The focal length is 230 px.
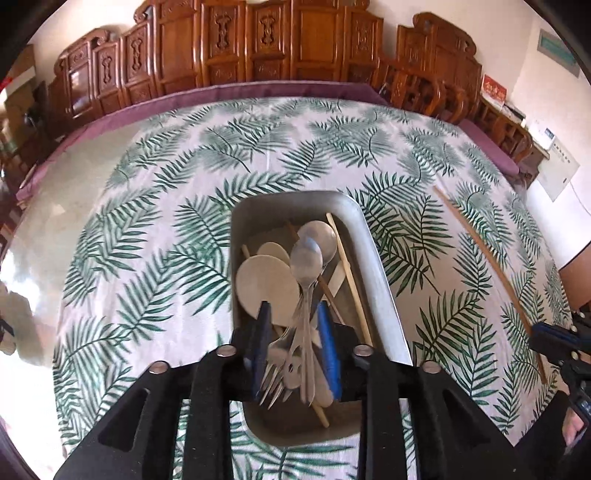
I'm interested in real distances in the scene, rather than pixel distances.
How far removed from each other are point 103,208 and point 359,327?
1.293 feet

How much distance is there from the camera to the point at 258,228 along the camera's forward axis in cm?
23.5

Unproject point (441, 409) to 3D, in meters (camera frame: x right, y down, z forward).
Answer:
(0.043, 0.046, 0.044)

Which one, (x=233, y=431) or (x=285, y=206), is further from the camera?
(x=285, y=206)

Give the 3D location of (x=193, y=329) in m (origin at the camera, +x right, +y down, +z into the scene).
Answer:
(-0.095, 0.073, 0.189)

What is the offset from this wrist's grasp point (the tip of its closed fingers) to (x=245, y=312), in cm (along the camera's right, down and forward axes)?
(-3.9, 1.4, 4.3)

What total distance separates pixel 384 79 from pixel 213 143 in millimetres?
1009

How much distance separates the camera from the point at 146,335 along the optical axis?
17.9 centimetres

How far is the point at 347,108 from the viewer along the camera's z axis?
18.38 inches

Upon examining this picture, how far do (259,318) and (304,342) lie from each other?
8.2 cm

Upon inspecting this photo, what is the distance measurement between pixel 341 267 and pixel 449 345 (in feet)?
0.504

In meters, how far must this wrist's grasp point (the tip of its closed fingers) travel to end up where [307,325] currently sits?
0.056

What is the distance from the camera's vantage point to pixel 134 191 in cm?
28.2

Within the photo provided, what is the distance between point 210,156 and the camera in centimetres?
32.7

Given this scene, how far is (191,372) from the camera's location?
2.78 inches

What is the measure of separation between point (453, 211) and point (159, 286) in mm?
423

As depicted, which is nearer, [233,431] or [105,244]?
[233,431]

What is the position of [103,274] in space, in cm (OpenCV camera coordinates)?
(-23.7, 2.9, 20.6)

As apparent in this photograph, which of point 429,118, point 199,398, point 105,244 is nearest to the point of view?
point 199,398

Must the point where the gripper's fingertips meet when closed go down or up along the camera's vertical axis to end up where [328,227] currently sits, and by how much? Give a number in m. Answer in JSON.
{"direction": "up", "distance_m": 0.059}

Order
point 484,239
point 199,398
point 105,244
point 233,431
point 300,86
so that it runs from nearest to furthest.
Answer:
point 199,398 → point 233,431 → point 105,244 → point 484,239 → point 300,86

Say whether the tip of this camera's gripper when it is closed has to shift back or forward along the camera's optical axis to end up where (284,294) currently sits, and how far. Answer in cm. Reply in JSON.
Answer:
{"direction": "forward", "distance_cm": 6.0}

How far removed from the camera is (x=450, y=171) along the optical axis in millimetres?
366

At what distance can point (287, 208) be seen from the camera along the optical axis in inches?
8.86

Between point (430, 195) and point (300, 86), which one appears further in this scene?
point (300, 86)

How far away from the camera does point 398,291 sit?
0.733 feet

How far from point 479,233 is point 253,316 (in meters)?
0.363
